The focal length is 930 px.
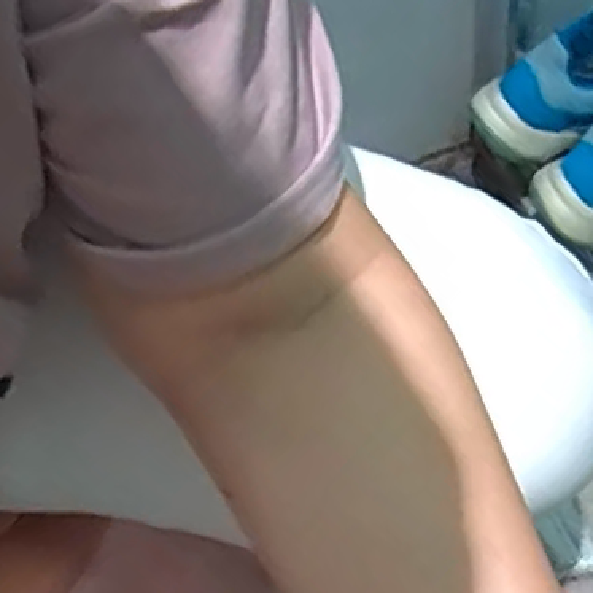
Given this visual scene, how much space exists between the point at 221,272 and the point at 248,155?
4.1 centimetres

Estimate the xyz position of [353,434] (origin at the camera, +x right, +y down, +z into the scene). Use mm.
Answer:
(20, 48, 320)

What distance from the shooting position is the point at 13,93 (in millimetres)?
267

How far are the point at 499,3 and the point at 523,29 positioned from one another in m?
0.039

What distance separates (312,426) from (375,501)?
3.4 cm

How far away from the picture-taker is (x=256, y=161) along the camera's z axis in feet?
0.977

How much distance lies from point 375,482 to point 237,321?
72 millimetres

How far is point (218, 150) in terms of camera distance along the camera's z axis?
11.28 inches

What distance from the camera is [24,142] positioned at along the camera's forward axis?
284 mm

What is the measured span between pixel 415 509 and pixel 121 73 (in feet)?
0.542

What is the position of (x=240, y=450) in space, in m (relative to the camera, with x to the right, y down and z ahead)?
(-0.019, 0.054, 0.333)

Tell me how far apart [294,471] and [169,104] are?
129 millimetres

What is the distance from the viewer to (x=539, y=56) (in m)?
0.882

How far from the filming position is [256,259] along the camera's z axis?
1.021ft

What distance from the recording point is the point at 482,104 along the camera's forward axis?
922 mm

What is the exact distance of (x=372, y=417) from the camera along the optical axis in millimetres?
321

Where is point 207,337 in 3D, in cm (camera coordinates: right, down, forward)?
(-2.9, 1.5, 32.6)

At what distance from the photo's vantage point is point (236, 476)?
33.8cm
